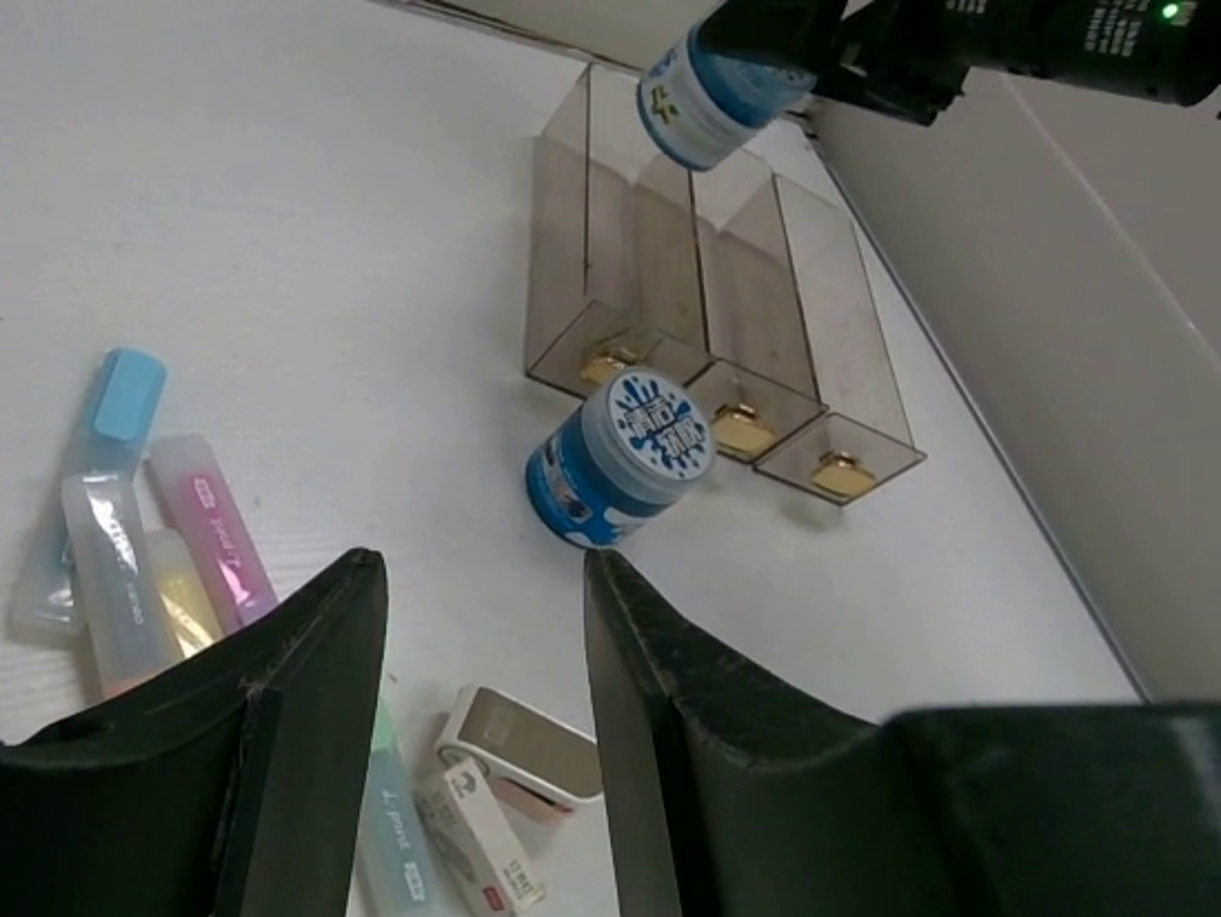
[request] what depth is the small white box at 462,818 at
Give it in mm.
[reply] Its depth is about 303 millimeters.
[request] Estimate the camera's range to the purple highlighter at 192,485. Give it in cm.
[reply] Roughly 33.0 centimeters.
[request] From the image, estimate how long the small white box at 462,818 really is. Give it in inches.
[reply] Roughly 2.1 inches at its longest.
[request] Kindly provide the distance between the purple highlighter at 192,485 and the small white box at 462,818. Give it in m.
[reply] Roughly 0.158 meters.
